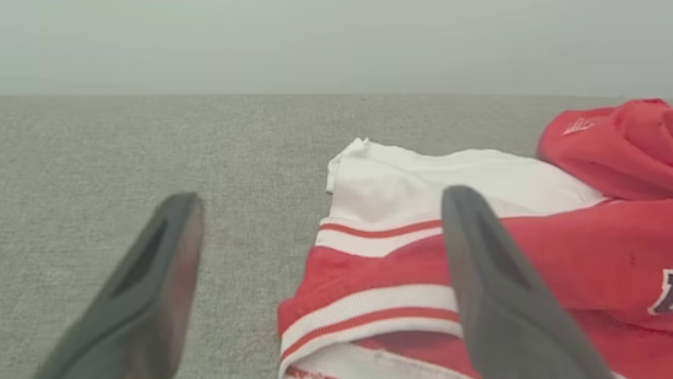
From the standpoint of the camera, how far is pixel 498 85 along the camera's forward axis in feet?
2.089

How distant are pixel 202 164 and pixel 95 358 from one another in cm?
28.2

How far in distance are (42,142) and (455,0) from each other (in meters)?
0.398

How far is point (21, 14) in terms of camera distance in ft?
1.838

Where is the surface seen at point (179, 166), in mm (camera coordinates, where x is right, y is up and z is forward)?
(-90, 13, 345)

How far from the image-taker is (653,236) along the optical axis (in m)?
0.236

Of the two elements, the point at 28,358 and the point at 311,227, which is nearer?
the point at 28,358

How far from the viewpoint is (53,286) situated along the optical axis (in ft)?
0.862

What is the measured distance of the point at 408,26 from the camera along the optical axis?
59.3cm

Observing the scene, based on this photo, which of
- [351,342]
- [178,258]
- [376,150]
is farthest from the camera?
[376,150]

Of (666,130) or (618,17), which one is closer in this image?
(666,130)

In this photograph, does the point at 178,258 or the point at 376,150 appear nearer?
the point at 178,258

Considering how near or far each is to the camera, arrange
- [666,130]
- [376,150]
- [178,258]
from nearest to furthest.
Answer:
[178,258] < [666,130] < [376,150]

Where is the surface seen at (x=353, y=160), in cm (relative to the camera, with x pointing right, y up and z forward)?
(0.9, 1.6, 31.9)

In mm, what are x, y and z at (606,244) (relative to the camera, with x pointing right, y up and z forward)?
(107, -22, 236)

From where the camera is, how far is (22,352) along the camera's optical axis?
23.5cm

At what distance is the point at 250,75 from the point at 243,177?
0.970 ft

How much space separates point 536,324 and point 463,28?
1.850ft

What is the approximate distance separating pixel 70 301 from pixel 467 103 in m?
0.297

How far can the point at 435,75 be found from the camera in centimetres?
62.6

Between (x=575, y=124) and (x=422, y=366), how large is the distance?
18.7 cm

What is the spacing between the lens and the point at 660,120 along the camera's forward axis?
288 mm

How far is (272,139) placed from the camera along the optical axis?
37.7cm
